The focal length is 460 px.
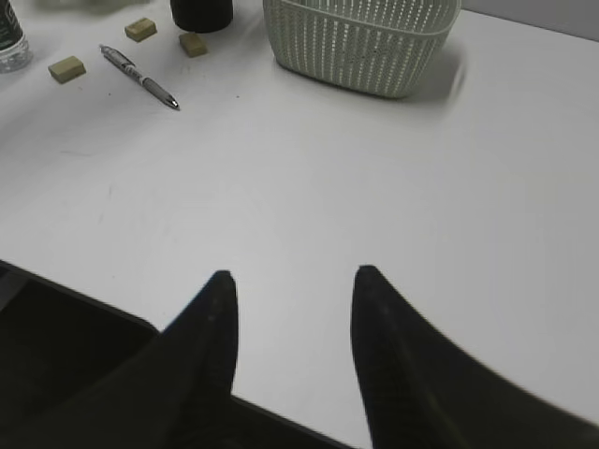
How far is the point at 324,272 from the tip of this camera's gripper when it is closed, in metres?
0.265

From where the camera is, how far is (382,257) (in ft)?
1.295

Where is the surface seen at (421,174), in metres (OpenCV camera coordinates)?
(0.119, -0.032, 0.455)

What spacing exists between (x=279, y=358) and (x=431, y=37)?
332mm

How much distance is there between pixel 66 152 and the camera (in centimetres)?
45.5

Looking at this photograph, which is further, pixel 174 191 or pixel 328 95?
pixel 328 95

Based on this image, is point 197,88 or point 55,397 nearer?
point 197,88

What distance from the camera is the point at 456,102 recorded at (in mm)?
524

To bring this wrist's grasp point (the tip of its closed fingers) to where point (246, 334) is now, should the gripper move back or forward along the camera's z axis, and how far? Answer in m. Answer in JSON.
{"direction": "forward", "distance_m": 0.229}

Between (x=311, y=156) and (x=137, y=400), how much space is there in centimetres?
40.8

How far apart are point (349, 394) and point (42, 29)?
1.840 ft

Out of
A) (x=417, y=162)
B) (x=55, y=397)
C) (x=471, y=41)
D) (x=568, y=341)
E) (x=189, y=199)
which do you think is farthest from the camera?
(x=55, y=397)

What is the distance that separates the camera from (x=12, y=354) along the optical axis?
3.588 feet

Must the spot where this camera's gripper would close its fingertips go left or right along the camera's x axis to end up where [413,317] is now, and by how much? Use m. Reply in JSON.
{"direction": "right", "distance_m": 0.023}

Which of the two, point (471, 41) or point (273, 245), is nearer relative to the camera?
point (273, 245)

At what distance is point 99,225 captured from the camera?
406 mm

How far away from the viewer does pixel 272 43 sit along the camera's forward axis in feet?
1.726

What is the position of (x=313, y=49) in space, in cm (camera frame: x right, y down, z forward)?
(1.3, -17.2, 50.0)

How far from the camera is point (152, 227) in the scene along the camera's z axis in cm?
40.6

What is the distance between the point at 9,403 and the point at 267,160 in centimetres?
96.8

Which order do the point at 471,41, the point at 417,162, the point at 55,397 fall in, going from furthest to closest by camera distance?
the point at 55,397, the point at 471,41, the point at 417,162

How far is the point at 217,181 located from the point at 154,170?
6.3cm

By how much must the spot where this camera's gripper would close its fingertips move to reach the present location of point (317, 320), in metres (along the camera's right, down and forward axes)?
(0.014, 0.063, 0.238)

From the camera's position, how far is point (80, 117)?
486 mm

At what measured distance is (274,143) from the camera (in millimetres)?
473

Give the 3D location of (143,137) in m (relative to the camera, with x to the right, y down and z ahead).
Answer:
(-0.161, -0.071, 0.471)

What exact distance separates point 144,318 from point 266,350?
98 mm
